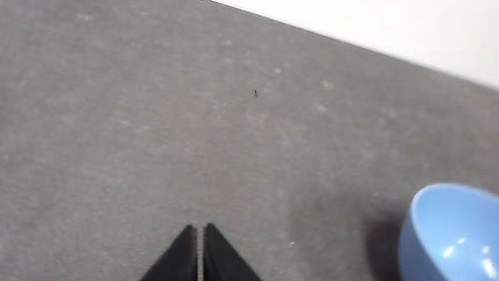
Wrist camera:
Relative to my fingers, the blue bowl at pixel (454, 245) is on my right.
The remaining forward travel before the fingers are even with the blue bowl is 16.5 cm.
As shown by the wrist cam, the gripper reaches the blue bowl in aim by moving down.
